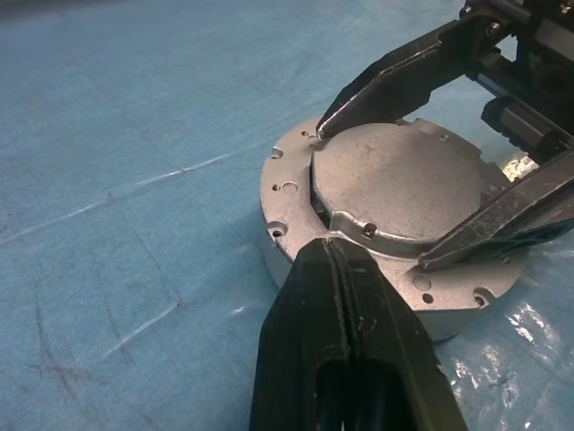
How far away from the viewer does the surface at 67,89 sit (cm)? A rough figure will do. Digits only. 24
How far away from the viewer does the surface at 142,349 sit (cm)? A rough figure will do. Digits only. 12
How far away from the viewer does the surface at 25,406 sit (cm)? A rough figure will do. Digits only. 11
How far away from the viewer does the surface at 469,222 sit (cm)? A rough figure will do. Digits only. 10
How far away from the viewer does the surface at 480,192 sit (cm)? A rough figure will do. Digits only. 12
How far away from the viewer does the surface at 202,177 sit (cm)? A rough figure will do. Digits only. 18
